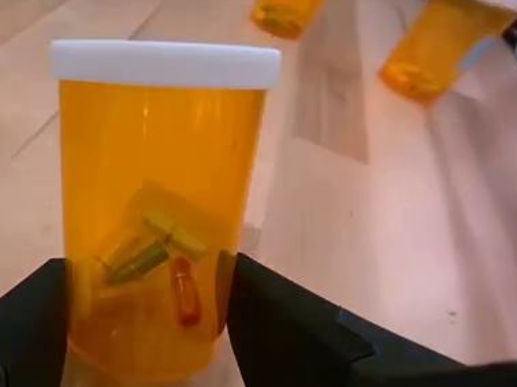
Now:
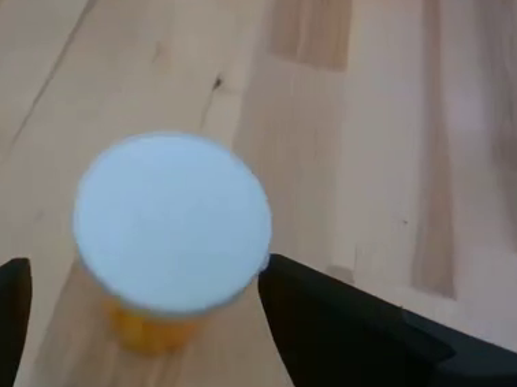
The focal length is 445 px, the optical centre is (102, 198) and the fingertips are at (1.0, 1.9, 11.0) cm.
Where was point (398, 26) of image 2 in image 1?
[408, 140]
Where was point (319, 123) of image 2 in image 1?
[350, 204]
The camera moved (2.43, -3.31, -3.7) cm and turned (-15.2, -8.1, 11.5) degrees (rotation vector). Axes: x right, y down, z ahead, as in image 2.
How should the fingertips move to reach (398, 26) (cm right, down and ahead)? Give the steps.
Match in image 1: (408, 140)
Lens distortion: small
With the camera's turn undone = (408, 140) rotated by (15.2, 8.1, -11.5) degrees = (515, -87)
Parallax in x = 515 - 398 = 117 px
Pixels from centre = 515 - 102 = 413 px
Depth = (focal length × move right - pixels from centre × move ahead) / parallax = (445 × 2.43 - 413 × (-3.7)) / 117 = (1081.35 - (-1528.1)) / 117 = 2609.45 / 117 = 22.3 cm
Right of the camera ≈ 15.1 cm
Down from the camera ≈ -8.8 cm
Offset = (right, down, depth) - fingertips = (15.1, -8.8, 22.3) - (1.0, 1.9, 11.0) = (14.1, -10.7, 11.3) cm
Between the fingers? no
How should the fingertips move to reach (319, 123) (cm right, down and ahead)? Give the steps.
Match in image 1: (350, 204)
Lens distortion: small
With the camera's turn undone = (350, 204) rotated by (15.2, 8.1, -11.5) degrees = (439, 13)
Parallax in x = 439 - 319 = 120 px
Pixels from centre = 439 - 102 = 337 px
Depth = (focal length × move right - pixels from centre × move ahead) / parallax = (445 × 2.43 - 337 × (-3.7)) / 120 = (1081.35 - (-1246.9)) / 120 = 2328.25 / 120 = 19.4 cm
Right of the camera = (x - centre x) × depth / focal length = (319 - 102) × 19.4 / 445 = 9.5 cm
Down from the camera = (y - centre y) × depth / focal length = (123 - 198) × 19.4 / 445 = -3.3 cm
Offset = (right, down, depth) - fingertips = (9.5, -3.3, 19.4) - (1.0, 1.9, 11.0) = (8.5, -5.2, 8.4) cm
Between the fingers? no
